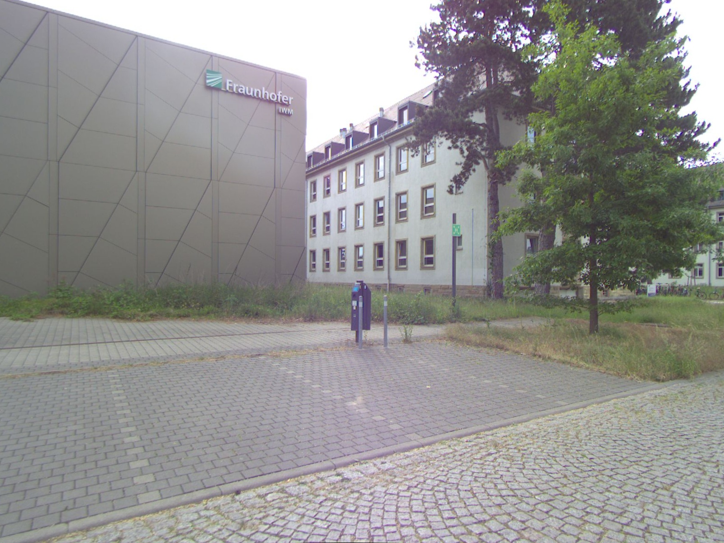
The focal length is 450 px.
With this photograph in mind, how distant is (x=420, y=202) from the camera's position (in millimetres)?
31558

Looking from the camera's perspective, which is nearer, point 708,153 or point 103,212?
point 708,153

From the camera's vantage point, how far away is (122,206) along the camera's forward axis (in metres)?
16.1

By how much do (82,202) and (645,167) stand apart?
56.7 feet

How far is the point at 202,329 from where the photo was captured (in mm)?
10928

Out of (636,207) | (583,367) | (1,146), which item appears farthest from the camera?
(1,146)

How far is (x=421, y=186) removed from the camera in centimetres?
3155

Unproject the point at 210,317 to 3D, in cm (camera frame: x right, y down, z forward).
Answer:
(-446, 131, 1300)

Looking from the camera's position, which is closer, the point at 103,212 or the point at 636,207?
the point at 636,207

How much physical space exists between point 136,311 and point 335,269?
1145 inches

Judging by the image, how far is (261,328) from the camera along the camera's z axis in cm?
1141

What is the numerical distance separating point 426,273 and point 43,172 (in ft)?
73.4

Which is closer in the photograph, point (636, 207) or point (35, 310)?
point (636, 207)

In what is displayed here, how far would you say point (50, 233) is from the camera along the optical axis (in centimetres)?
1495

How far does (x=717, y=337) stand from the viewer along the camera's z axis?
917 centimetres

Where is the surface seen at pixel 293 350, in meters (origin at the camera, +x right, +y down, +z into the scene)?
(-1.35, 1.51, 8.81)

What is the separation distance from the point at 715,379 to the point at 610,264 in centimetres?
322

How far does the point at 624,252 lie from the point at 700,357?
232cm

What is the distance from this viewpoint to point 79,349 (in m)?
8.15

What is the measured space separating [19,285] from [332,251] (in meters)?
28.9

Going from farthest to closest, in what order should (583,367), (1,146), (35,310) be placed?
(1,146) > (35,310) > (583,367)

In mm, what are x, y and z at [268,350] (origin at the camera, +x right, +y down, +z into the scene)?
(-1848, 1489, 8726)

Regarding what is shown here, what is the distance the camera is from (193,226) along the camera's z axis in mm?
17547
